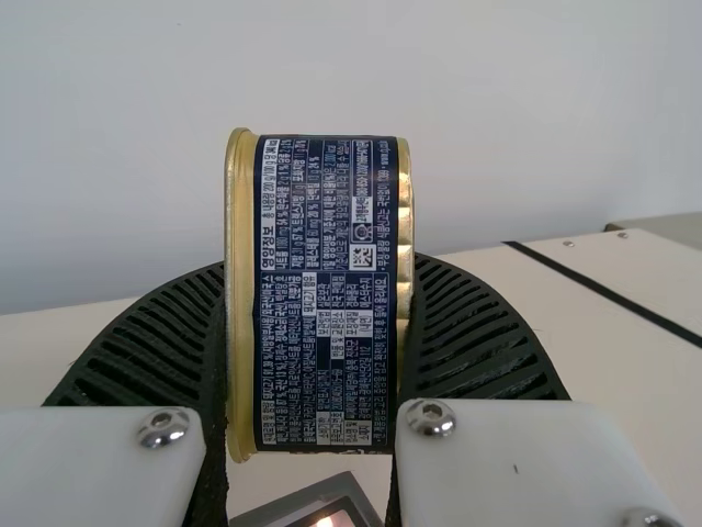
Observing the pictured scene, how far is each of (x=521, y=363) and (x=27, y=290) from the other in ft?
1.275

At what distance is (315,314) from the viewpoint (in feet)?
0.337

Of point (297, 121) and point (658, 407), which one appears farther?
point (297, 121)

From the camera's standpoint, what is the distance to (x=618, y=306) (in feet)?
1.449

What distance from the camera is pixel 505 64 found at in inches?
19.13

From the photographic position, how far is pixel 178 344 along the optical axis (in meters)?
0.091

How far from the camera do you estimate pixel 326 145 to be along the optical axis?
4.12 inches

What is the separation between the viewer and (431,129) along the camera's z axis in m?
0.482

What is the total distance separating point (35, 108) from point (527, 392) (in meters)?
0.367

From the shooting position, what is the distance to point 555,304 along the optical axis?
1.413 feet

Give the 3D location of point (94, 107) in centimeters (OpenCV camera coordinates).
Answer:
(-19.5, -11.4, 32.2)

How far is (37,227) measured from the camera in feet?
1.069

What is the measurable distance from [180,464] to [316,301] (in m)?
0.049

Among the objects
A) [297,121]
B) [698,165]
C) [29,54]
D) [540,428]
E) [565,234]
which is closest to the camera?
[540,428]

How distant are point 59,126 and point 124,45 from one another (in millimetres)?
77

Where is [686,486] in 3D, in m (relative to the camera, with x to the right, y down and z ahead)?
(0.205, 0.141, 0.260)

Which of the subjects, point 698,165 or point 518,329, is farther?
point 698,165

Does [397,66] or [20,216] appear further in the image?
[397,66]

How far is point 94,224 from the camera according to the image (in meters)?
0.346

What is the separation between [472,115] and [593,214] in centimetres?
34.3

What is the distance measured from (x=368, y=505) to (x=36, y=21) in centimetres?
37.0

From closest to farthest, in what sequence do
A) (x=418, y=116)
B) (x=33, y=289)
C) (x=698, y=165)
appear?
(x=33, y=289), (x=418, y=116), (x=698, y=165)

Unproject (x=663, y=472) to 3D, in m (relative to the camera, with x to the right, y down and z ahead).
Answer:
(0.196, 0.136, 0.266)
